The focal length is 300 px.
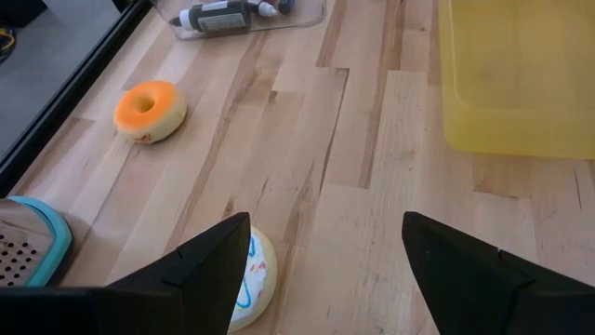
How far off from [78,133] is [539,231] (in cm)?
50.3

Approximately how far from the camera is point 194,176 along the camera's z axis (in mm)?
317

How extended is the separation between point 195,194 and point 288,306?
145 mm

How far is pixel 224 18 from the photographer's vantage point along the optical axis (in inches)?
16.05

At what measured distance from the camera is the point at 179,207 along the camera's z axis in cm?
30.0

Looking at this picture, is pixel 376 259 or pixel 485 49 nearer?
pixel 376 259

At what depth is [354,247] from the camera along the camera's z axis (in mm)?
252

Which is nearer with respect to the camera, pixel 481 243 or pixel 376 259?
pixel 481 243

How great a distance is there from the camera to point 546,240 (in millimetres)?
231

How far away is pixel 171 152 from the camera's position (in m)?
0.34

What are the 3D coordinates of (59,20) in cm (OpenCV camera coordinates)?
(-201.5, -125.8, 249.9)

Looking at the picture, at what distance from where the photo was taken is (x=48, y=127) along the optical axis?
0.38 m

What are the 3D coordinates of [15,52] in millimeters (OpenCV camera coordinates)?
(-2240, -923, 2348)

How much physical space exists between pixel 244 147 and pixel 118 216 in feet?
0.48

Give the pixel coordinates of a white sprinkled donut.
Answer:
(248, 278)

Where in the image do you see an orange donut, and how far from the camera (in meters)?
(149, 110), 0.337 meters

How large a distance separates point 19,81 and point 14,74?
0.12m

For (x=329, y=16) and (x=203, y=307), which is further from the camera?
(x=329, y=16)

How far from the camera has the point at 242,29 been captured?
1.386 feet
